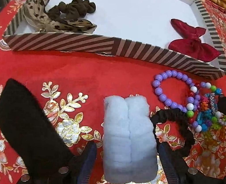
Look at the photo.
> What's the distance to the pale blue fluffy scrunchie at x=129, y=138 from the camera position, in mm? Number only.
106
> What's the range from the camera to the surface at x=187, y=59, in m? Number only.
0.152
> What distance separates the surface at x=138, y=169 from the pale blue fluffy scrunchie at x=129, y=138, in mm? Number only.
28
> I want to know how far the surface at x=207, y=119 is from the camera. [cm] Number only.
15.1
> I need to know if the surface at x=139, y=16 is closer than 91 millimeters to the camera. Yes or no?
no
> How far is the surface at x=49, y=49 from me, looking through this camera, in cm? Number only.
15.9
